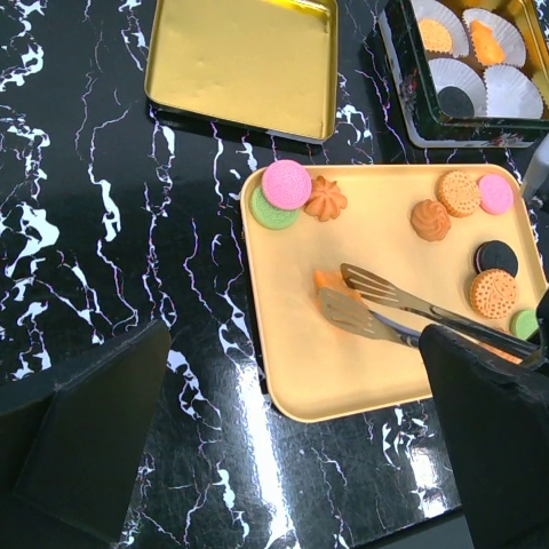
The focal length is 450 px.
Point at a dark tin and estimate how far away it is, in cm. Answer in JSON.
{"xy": [394, 69], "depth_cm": 46.8}
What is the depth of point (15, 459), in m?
0.07
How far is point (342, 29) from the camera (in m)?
0.48
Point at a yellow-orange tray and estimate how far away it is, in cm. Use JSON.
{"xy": [300, 378], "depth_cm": 36.8}
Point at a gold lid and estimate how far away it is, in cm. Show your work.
Location: (243, 62)
Endpoints: (147, 66), (336, 72)
Size in the image = sqrt((336 - 147)**2 + (72 - 66)**2) = 189 px
Real size ~ 18.3 cm
Depth = focal length * real size / size in the image = 450 * 18.3 / 189 = 43.6 cm
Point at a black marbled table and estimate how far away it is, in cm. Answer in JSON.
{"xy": [49, 228], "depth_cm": 34.0}
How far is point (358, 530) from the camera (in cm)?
35.6
